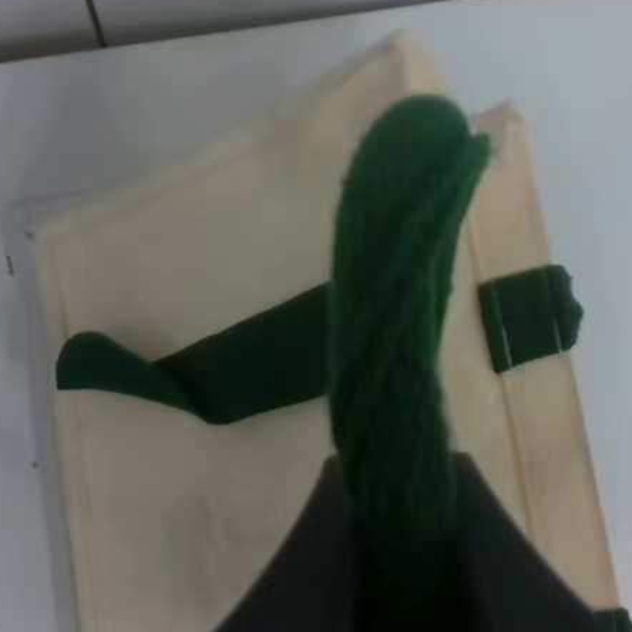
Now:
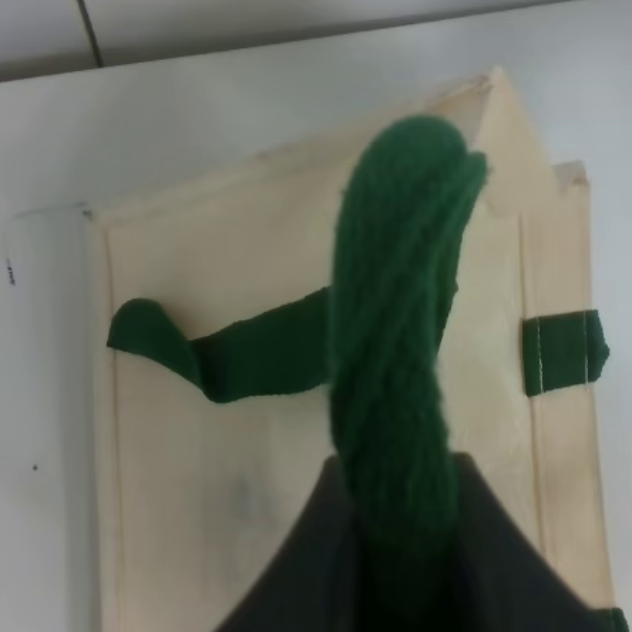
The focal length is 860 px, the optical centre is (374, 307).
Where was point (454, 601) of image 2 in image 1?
on the gripper
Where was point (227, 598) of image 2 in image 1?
[227, 606]
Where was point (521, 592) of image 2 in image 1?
on the gripper
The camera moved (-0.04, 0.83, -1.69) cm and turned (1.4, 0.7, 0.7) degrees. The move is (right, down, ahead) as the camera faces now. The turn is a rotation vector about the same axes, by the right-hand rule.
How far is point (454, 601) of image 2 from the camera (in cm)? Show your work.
In image 1: it moves with the camera, so can't triangulate
Depth ≈ 9.4 cm
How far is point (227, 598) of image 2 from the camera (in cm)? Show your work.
In image 1: (227, 606)
Lens distortion: small
Corrected for the turn = (227, 606) rotated by (-1.4, -0.7, -0.7) degrees = (219, 632)
Disparity in y = 632 - 598 = 34 px
Pixels from centre = 632 - 307 = 325 px
Depth = (focal length · move down - pixels from centre · move ahead) / disparity = (860 · 0.83 - 325 · (-1.69)) / 34 = (713.8 - (-549.25)) / 34 = 1263.05 / 34 = 37.1 cm
